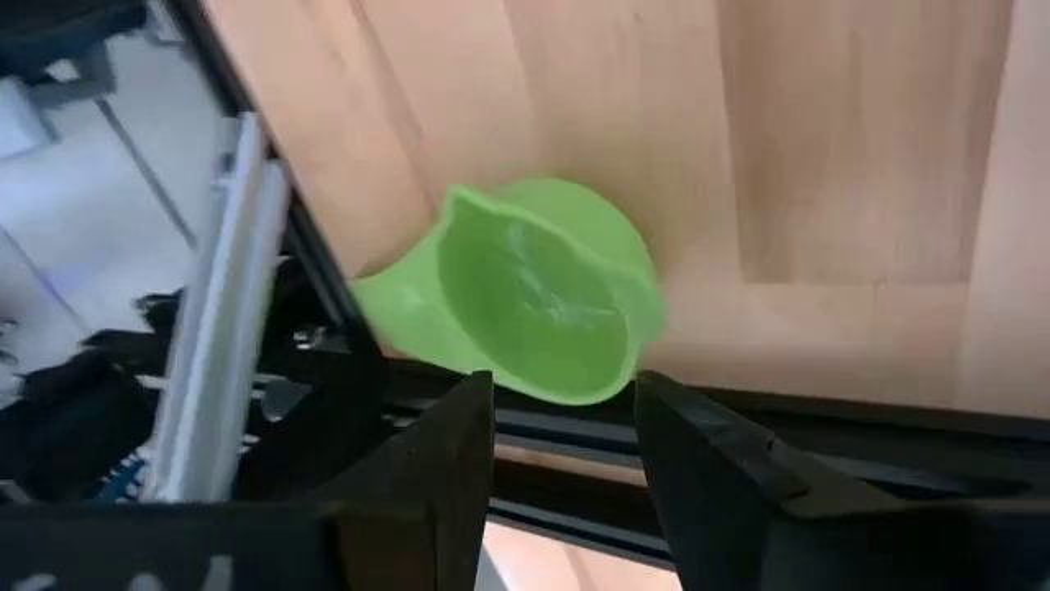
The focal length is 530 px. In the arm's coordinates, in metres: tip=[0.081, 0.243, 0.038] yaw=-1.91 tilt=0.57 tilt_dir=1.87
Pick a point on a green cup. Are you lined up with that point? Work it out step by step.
Green cup: pixel (542, 312)
Going straight down, the gripper lands at: (615, 314)
Error right in the image ~ -0.023 m
Error up in the image ~ -0.013 m
Image right, in the arm's axes = (cos(yaw), sin(yaw)) = (cos(-1.91), sin(-1.91)) = (-0.333, -0.943)
Image up, in the arm's axes = (-sin(yaw), cos(yaw)) = (0.943, -0.333)
Move = error right * image right + error up * image up = -0.023 * (-0.333, -0.943) + (-0.013) * (0.943, -0.333) = (-0.005, 0.026) m
Target = tip + move = (0.081, 0.243) + (-0.005, 0.026) = (0.076, 0.269) m
Length of the move = sqrt((-0.005)**2 + 0.026**2) = 0.026 m
Lined up (within 0.02 m)? 0.026 >= 0.02, so no
